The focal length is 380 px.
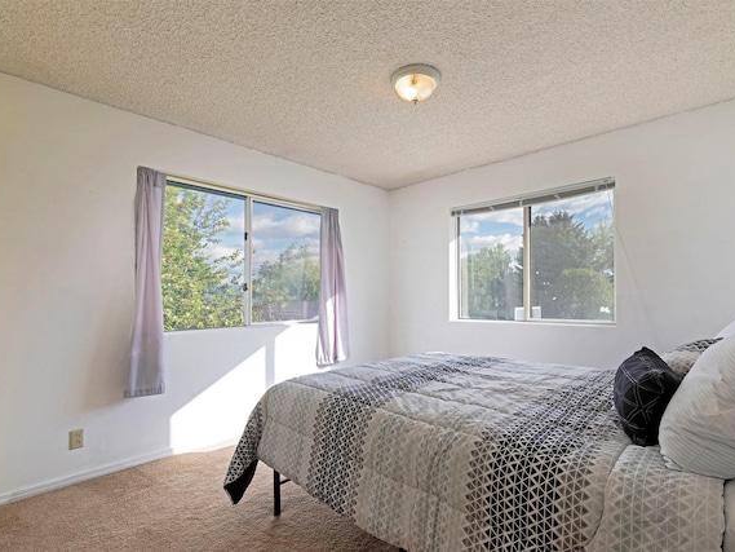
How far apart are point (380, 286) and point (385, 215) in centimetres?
90

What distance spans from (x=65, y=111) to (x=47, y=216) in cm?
70

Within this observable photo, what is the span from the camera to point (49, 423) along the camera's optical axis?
7.99 feet

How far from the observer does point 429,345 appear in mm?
4340

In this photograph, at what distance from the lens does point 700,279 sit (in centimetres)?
264

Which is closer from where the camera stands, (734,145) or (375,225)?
(734,145)

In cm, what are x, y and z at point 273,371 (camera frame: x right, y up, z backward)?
(-88, -89, -362)

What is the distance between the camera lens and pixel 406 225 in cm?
465

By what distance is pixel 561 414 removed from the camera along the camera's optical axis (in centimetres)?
145

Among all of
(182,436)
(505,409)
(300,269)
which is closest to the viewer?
(505,409)

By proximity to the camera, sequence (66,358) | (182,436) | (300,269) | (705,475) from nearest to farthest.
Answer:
(705,475), (66,358), (182,436), (300,269)

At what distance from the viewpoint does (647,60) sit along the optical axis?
213 centimetres

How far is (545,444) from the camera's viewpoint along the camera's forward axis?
3.91 ft

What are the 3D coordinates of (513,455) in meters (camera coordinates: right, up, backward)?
(0.46, -0.56, -1.19)

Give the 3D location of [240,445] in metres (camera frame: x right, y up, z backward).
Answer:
(-0.68, -0.91, -2.08)

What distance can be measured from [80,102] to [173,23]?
1.20 m

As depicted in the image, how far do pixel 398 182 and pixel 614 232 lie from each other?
7.64ft

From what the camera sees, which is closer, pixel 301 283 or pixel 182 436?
pixel 182 436

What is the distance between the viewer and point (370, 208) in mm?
4618

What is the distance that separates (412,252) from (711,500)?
3778 mm

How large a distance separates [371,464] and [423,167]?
3.15 meters

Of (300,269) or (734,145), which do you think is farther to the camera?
(300,269)

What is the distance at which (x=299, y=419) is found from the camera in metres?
1.88
